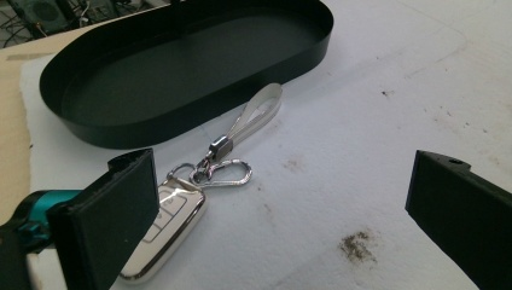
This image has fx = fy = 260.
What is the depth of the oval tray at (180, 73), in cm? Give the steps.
Physical span ≈ 29.5 cm
Opposite edges: (52, 111), (331, 14)
Span in pixels = √((331 − 52)² + (111 − 14)²) = 295 px
Depth = focal length × physical span / span in pixels = 260 × 29.5 / 295 = 26.0 cm
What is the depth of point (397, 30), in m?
0.325
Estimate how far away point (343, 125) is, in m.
0.231
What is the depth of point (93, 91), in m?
0.254
